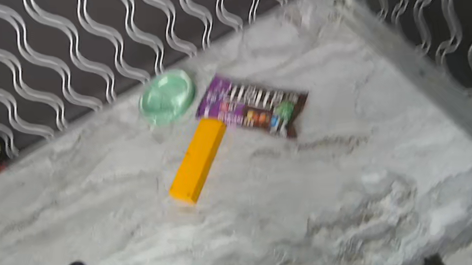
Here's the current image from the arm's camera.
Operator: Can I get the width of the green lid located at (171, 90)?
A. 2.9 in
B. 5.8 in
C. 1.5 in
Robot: A.
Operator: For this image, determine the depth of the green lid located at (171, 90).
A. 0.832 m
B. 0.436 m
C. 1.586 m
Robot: B.
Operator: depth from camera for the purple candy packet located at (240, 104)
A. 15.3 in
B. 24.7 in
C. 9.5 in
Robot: A.
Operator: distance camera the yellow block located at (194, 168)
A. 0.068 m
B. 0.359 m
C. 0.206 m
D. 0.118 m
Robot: B.
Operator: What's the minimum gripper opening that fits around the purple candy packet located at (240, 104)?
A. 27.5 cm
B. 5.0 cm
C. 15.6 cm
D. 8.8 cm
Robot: B.
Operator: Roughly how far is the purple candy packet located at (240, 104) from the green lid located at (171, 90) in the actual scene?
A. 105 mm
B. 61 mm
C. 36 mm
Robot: A.
